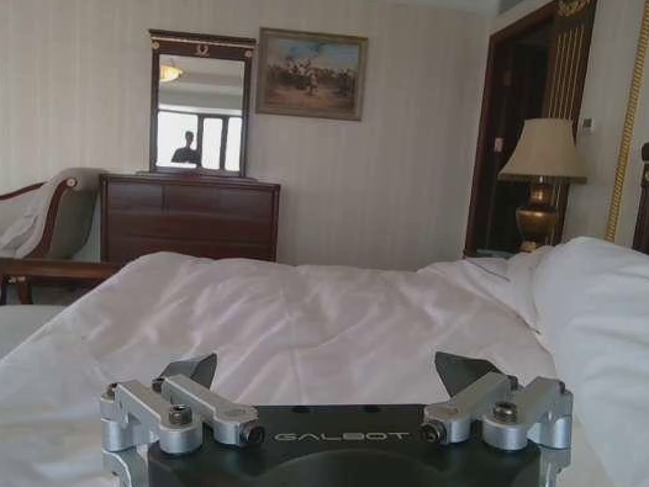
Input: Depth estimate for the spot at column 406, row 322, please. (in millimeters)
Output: Roughly 1129 millimeters.
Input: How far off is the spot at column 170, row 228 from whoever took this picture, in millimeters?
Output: Roughly 3123 millimeters.
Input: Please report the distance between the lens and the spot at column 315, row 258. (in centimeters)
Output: Roughly 380.1 centimeters.
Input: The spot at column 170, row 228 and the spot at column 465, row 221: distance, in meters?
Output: Roughly 2.286 meters.
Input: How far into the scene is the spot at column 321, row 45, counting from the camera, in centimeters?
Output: Roughly 357.5 centimeters.
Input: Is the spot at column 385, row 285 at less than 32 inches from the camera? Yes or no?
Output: No.
